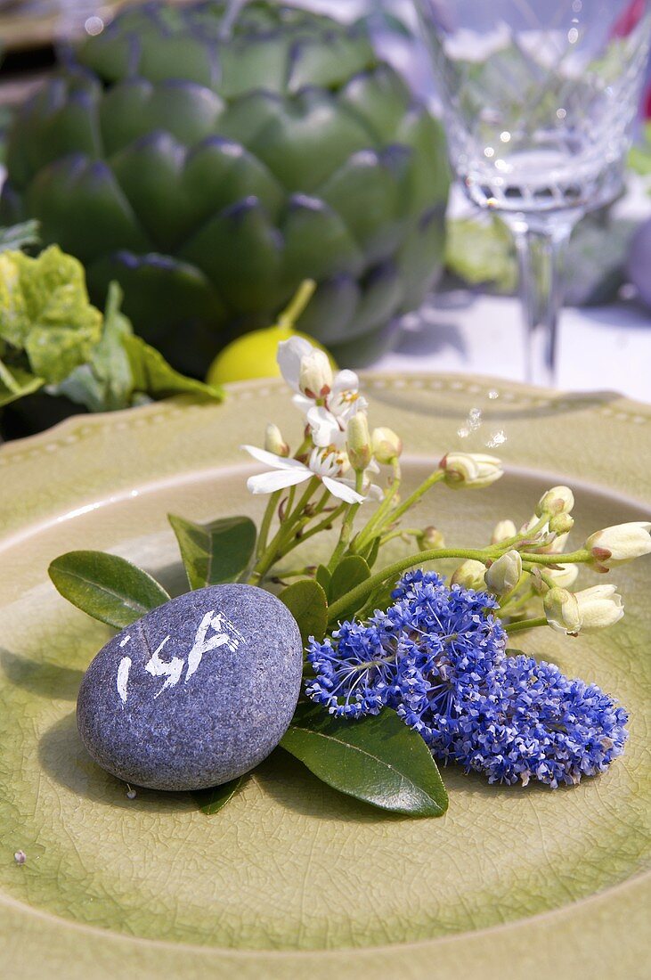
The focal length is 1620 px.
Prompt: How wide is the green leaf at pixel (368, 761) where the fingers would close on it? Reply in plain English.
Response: Around 22 millimeters across.

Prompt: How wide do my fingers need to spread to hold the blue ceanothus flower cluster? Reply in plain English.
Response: Looks like 40 millimeters.

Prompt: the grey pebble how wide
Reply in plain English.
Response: 58 millimeters

